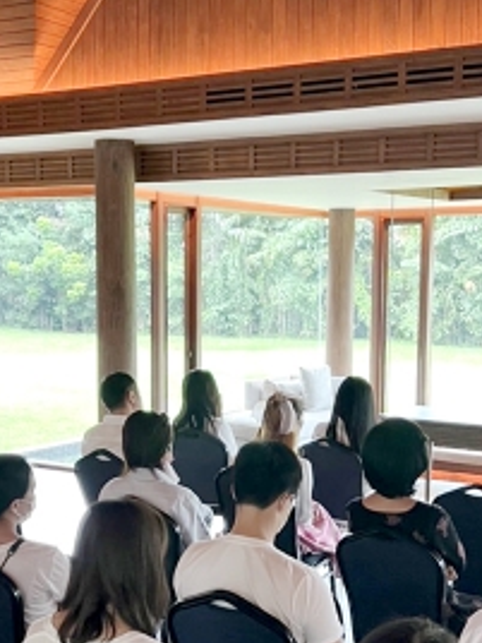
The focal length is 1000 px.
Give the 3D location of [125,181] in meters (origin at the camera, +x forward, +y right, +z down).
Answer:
(7.48, -0.85, -1.02)

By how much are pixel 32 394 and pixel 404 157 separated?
4.76 metres

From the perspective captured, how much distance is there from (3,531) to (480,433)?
5133 mm

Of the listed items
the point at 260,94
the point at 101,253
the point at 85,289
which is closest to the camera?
the point at 260,94

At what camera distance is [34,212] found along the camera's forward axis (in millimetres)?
9680

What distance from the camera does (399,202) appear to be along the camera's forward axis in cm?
1040

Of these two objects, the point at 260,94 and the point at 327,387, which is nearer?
the point at 260,94

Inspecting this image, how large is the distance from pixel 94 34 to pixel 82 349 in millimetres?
3211

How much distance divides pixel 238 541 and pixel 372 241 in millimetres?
9040

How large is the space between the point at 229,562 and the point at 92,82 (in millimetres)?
5170

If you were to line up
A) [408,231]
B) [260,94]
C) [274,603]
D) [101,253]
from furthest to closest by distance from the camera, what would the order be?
[408,231] > [101,253] > [260,94] > [274,603]

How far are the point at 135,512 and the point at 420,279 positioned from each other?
29.3ft

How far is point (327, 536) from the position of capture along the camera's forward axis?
4395mm

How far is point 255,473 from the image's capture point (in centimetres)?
272

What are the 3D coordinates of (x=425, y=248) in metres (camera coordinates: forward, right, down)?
(10.72, 1.95, -0.76)

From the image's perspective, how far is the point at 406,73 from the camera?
574 cm

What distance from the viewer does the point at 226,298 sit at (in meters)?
10.2

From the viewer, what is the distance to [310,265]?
37.0 ft

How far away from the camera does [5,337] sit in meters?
9.82

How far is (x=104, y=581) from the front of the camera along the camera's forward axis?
193 cm

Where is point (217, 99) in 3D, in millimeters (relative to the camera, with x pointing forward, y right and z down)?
(6467, -152, -1391)

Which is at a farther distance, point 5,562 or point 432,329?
point 432,329
